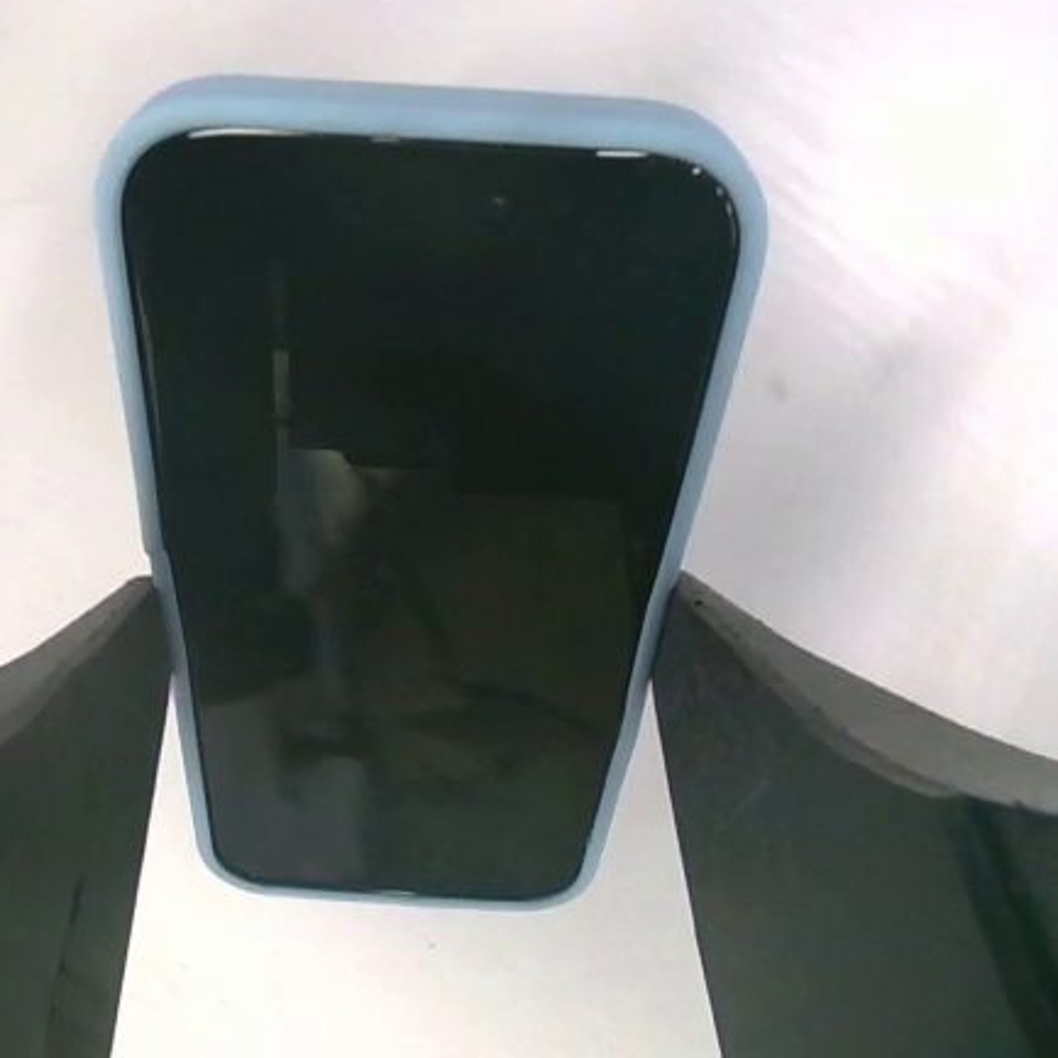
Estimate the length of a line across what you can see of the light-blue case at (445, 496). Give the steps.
True size ~ 7.4 cm
Opposite edges: (135, 478), (694, 511)
Apparent size = sqrt((694 - 135)**2 + (511 - 478)**2) = 560 px
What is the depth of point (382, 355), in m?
0.11
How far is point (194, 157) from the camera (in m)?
0.10
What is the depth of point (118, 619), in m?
0.12
